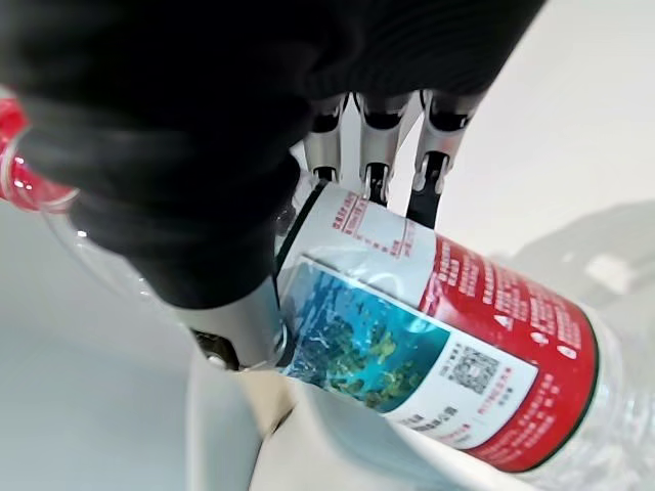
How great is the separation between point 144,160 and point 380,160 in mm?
128

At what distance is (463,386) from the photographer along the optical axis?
0.098 m

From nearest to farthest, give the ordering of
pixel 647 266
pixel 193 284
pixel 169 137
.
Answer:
1. pixel 169 137
2. pixel 193 284
3. pixel 647 266

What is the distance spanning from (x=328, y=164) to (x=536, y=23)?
0.352 meters

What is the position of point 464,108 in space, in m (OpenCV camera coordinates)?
(0.044, -0.045, 0.094)

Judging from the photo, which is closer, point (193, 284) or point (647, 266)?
point (193, 284)

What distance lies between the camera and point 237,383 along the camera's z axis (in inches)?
32.28

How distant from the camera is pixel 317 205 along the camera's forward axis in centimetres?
10.0

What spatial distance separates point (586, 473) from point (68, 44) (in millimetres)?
165

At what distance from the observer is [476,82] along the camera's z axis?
0.061m

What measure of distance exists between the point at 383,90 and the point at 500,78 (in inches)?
14.90

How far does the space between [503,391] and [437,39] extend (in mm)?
96

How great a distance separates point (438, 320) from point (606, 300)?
0.505 ft

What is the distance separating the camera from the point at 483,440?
0.349 feet

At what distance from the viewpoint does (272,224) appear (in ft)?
0.247

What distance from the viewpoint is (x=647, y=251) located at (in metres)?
0.170

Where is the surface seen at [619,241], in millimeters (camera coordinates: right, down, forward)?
(176, -11, 183)

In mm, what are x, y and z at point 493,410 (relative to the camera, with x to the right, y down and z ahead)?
(57, 47, 100)

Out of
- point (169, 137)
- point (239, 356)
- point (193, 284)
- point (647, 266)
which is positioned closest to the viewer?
point (169, 137)

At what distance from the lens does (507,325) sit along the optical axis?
97mm

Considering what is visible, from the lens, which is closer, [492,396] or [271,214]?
[271,214]

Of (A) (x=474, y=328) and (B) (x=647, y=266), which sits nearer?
(A) (x=474, y=328)

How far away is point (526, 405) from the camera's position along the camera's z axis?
0.098 meters
